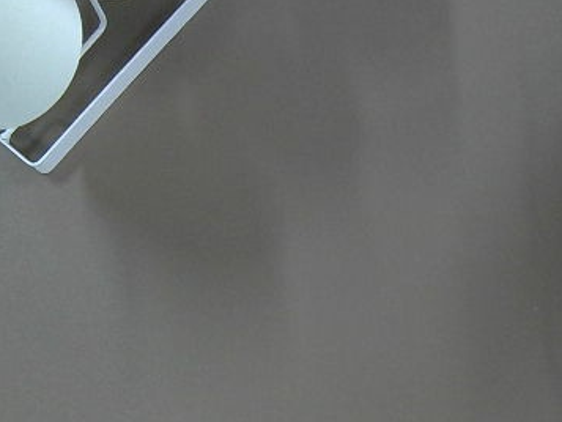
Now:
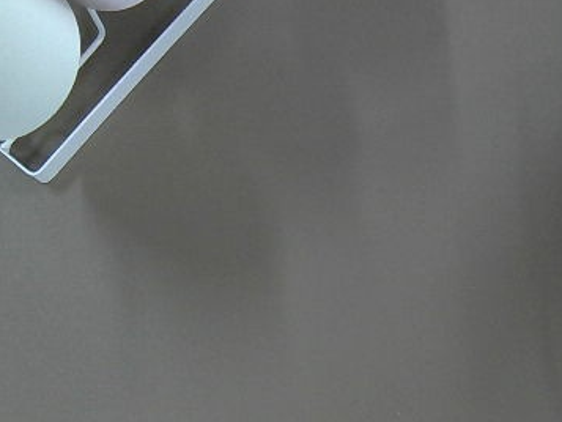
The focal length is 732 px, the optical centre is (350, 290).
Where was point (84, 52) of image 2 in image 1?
[85, 41]
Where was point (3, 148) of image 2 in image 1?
[3, 138]
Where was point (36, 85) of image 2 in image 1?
[38, 74]
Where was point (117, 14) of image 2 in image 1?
[119, 3]
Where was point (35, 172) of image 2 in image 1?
[35, 162]
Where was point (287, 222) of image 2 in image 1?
[289, 215]
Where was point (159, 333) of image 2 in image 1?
[160, 325]
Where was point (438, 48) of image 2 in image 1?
[442, 39]
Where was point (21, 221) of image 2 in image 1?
[21, 211]
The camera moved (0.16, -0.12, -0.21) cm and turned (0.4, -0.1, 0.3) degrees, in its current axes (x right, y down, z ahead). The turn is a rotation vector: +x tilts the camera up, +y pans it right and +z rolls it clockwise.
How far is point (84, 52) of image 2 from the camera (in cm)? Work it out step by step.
Same point in image 1: (85, 41)
Lens distortion: small
Corrected for the turn = (85, 41) rotated by (-0.4, 0.1, -0.3) degrees = (86, 48)
Parallax in y = 48 − 52 = -4 px, too small to triangulate
Depth ≈ 39.8 cm
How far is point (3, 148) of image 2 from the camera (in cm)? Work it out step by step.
Same point in image 1: (3, 138)
Lens distortion: small
Corrected for the turn = (3, 138) rotated by (-0.4, 0.1, -0.3) degrees = (4, 145)
Parallax in y = 145 − 148 = -3 px, too small to triangulate
Depth ≈ 38.9 cm
